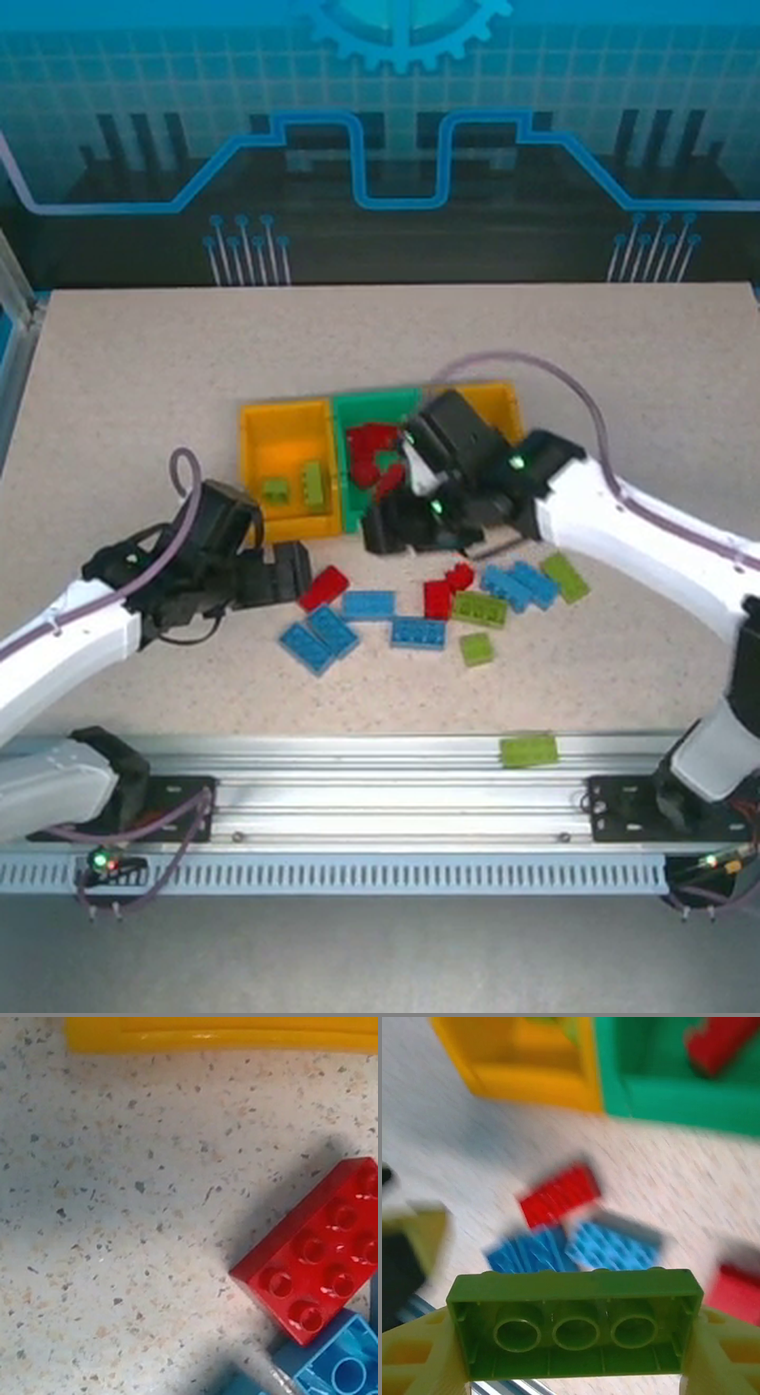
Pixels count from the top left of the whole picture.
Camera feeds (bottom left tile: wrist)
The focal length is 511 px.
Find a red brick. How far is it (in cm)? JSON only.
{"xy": [326, 1250], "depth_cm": 17.0}
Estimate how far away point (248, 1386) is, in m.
0.170
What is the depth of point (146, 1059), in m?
0.179
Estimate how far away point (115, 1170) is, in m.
0.175
